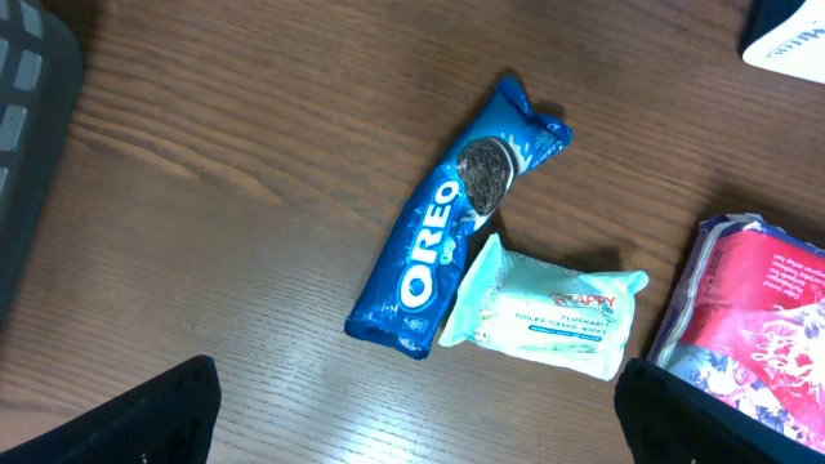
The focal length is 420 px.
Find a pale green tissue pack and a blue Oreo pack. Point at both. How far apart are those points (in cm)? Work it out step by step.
Pale green tissue pack: pixel (548, 311), depth ≈ 26.1 cm
Blue Oreo pack: pixel (450, 221), depth ≈ 26.5 cm
Gap across the image ≈ 8.3 cm
Depth gap = 26.5 − 26.1 = 0.4 cm
Distance = √(gap across the image² + depth gap²) = √(8.3² + 0.4²) = 8.3 cm
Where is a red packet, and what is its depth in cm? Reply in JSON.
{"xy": [756, 309], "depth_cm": 23.7}
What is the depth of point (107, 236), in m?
0.290
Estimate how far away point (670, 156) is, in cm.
29.3
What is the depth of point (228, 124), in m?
0.287
